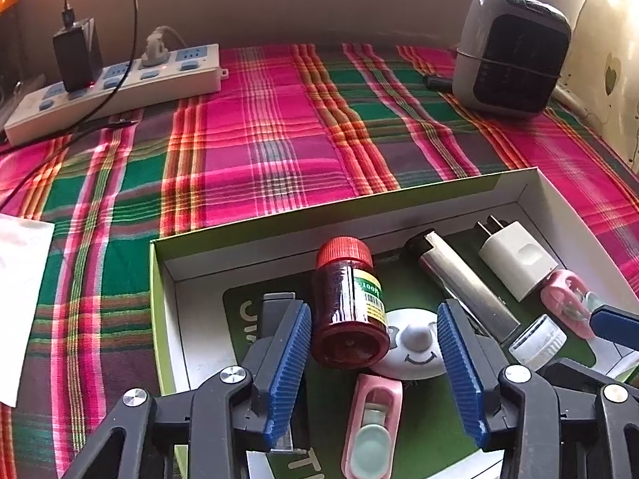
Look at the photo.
[request] Ignore everything else; how wide is the red-capped jar? A rough figure will do.
[reply] ~3 centimeters
[request] Compute the depth of the red cap at (343, 247) in camera coordinates. A rough figure will do.
[reply] ~16 centimeters
[request] the depth at the red-capped jar? A rough figure will do.
[reply] ~13 centimeters
